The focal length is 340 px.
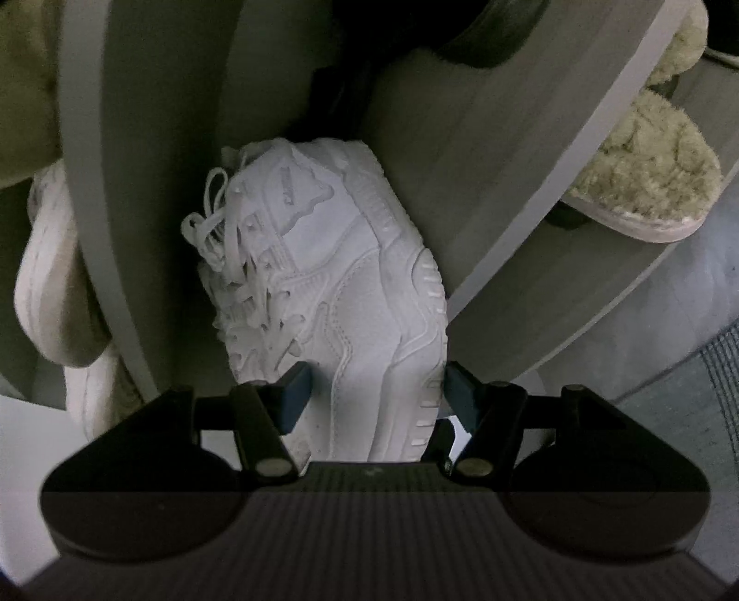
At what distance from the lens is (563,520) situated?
4.4 centimetres

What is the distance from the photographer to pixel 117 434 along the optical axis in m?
0.06

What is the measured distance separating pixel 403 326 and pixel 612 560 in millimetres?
107

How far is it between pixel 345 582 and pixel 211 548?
0.02 metres

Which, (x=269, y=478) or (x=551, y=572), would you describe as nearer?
(x=551, y=572)

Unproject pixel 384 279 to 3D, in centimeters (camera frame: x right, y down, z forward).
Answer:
(0.3, -1.2, 13.6)

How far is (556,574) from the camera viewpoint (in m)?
0.03

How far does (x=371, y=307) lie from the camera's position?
13.4cm

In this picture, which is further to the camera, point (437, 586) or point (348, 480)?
point (348, 480)

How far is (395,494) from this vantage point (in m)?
0.06

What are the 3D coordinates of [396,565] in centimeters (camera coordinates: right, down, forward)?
(0.3, 3.6, 3.9)

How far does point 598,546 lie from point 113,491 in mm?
87

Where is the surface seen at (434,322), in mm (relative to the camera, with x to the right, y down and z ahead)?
(22, 5, 132)

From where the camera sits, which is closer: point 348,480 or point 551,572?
point 551,572

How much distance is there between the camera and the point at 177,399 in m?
0.08

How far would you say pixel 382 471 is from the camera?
63 mm

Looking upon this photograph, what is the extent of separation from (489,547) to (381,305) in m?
0.10

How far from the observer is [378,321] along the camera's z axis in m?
0.13

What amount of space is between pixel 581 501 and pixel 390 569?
0.04m

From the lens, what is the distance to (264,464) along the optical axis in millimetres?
61

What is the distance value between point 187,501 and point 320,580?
3.0 cm
